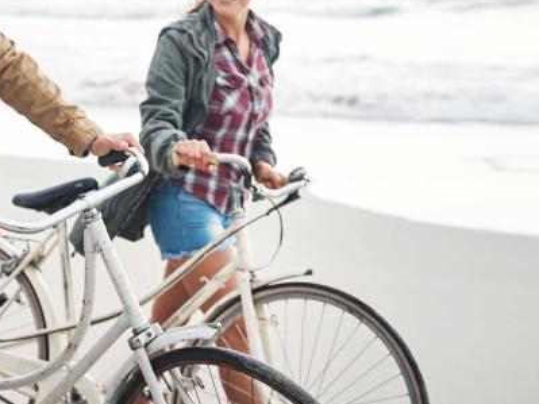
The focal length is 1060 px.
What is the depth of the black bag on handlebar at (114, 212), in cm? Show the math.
Edges: (69, 240), (160, 179)
True size ≈ 29.0 cm
Size in the image = sqrt((160 - 69)^2 + (240 - 179)^2) = 110 px
Depth = focal length * true size / size in the image = 1060 * 29.0 / 110 = 279.5 cm
